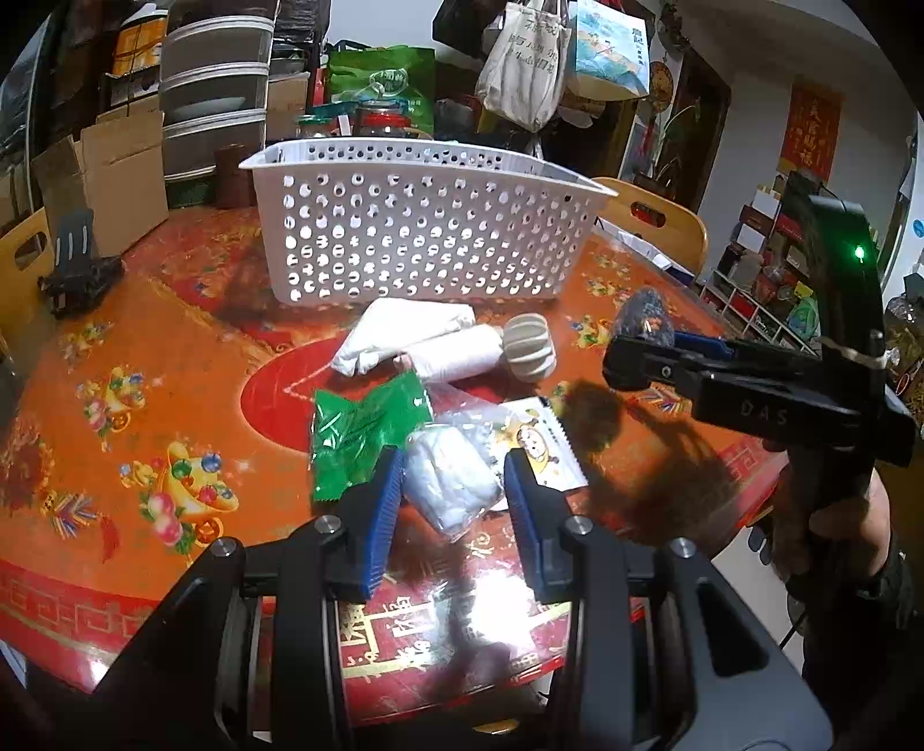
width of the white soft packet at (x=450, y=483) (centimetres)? 3.6
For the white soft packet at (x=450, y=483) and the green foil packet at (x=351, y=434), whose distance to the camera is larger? green foil packet
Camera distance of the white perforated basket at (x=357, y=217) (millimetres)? 224
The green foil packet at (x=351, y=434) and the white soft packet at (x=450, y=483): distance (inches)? 3.2
